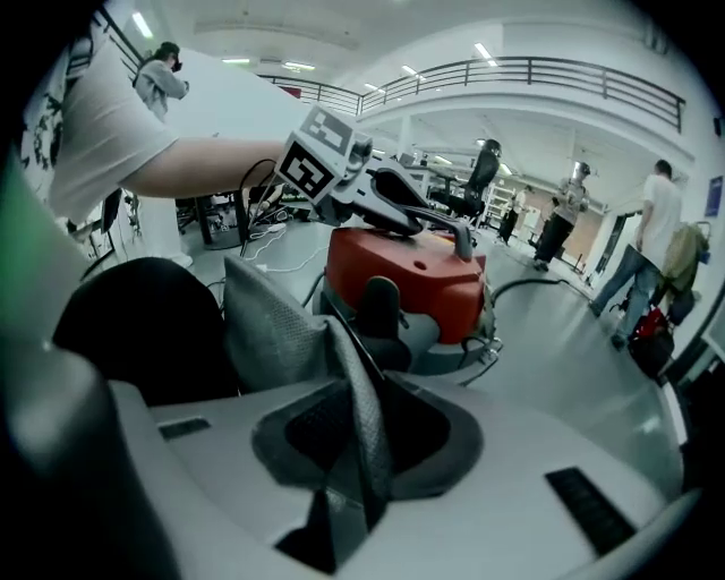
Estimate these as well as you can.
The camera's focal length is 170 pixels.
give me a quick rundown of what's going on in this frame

Fisheye view of a big indoor workspace with a railed balcony above. Someone's bare arm reaches in from the left next to a grey device with black-and-white square markers, just above a red machine. Several other people are standing around in the background, with office chairs and desks behind.

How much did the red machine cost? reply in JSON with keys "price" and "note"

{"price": null, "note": "can't tell the cost from a photo"}

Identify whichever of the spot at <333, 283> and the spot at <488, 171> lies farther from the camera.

the spot at <488, 171>

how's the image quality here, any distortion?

Strong fisheye distortion with dark corners, and it's a bit soft.

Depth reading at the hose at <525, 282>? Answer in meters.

approximately 1.24 m

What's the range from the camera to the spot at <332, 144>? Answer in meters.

approximately 0.14 m

